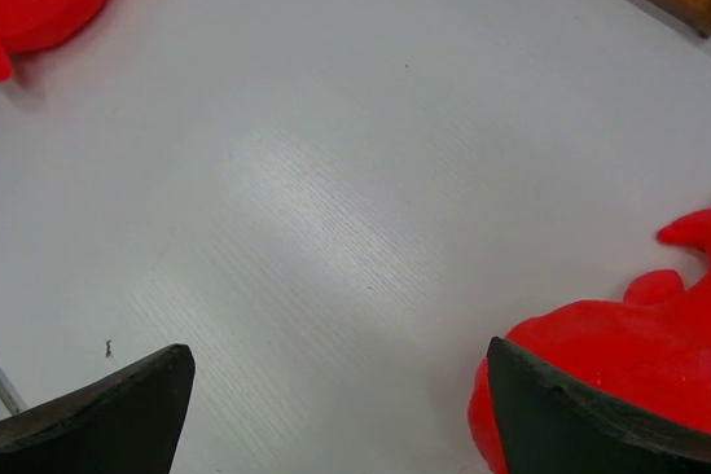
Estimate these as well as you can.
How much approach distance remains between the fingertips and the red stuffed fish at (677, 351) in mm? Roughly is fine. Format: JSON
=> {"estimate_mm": 31}
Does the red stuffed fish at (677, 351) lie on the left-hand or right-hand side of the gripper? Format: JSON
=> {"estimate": "right"}
